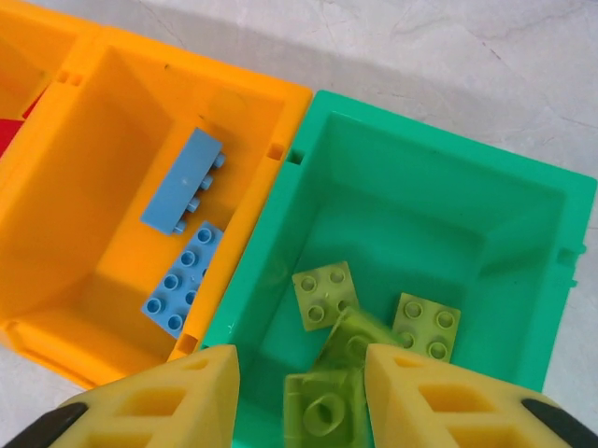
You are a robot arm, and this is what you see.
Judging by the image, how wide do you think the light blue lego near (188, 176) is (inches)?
~0.8 inches
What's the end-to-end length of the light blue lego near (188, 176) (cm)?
~6.2 centimetres
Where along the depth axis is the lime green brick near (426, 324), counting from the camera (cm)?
~18.9 centimetres
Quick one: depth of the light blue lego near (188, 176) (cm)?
~21.2 centimetres
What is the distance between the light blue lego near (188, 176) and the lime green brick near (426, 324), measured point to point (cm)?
~15.4 centimetres
